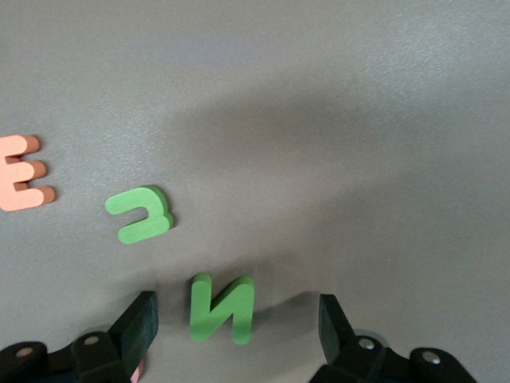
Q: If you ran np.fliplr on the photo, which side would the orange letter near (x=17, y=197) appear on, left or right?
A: Right
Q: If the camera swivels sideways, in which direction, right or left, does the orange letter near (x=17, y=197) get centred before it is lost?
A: Left
